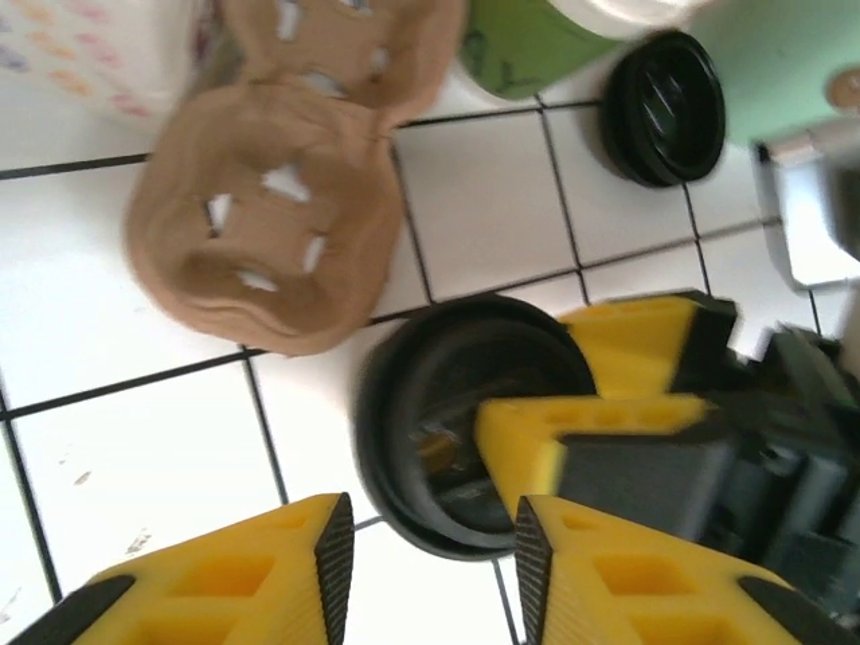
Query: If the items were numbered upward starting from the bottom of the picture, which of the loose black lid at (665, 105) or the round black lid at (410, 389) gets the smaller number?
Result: the round black lid
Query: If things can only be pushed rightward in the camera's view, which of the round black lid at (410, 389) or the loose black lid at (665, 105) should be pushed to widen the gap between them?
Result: the loose black lid
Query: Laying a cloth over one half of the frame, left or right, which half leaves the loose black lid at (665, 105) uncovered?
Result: left
